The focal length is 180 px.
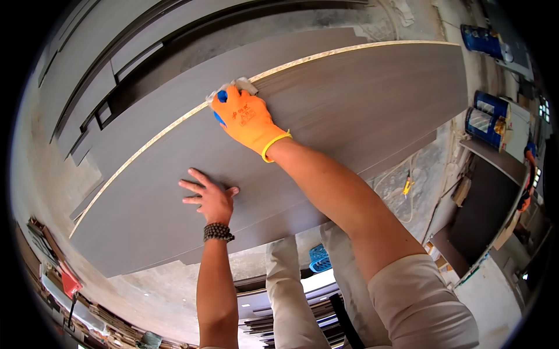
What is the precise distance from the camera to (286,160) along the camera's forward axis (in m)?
0.322

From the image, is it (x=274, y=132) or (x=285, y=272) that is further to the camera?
(x=285, y=272)

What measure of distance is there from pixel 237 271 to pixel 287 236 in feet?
2.180

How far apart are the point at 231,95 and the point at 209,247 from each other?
1.064ft

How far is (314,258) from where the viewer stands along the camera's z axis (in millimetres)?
1084

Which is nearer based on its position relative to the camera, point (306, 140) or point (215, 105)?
point (215, 105)

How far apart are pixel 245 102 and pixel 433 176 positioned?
1573 millimetres

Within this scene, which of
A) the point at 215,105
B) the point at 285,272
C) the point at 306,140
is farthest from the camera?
the point at 285,272

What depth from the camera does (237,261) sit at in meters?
1.053

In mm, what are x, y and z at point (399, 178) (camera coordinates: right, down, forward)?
(764, -4, 1027)

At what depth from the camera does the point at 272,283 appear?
520mm

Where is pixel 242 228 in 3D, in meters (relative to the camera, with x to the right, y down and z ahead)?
(-0.145, 0.170, 0.583)

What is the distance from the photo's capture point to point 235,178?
19.74 inches

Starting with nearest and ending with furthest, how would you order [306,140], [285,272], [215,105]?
[215,105]
[306,140]
[285,272]

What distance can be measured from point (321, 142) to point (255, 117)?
0.720 feet

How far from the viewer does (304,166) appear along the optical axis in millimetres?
296

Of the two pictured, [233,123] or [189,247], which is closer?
[233,123]

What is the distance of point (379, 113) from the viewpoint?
0.478 meters

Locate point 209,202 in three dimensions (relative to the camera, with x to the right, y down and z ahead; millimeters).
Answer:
(-193, 59, 425)

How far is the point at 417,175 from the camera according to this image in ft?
3.509

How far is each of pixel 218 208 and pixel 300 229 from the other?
0.416m

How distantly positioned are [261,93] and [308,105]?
120 millimetres

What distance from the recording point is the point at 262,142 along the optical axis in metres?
0.362
